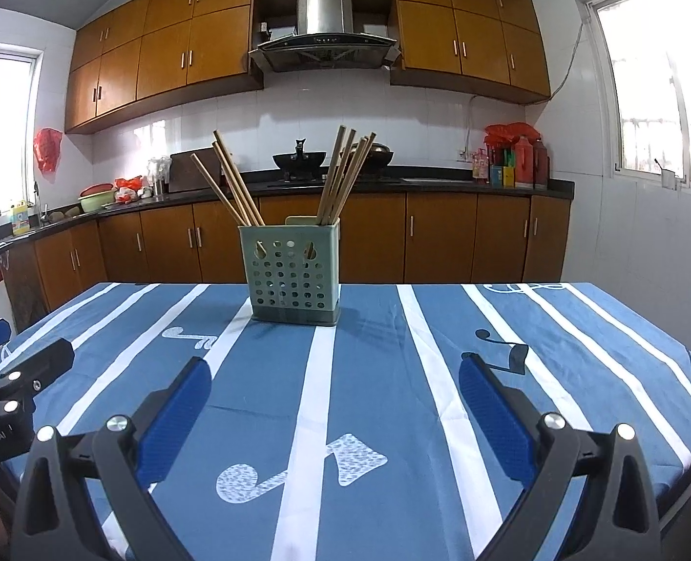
Prompt: What distance separates the spot at pixel (404,401) from the camera?
Response: The spot at pixel (404,401) is at a depth of 28cm.

Prompt: At which pixel can you see a silver hood, and how far away, in centimeters? If it isn't there, say "skip".
Response: (323,27), 134cm

Prompt: Camera-to-spot at pixel (228,147) range?
Response: The image puts the spot at pixel (228,147) at a depth of 186cm.

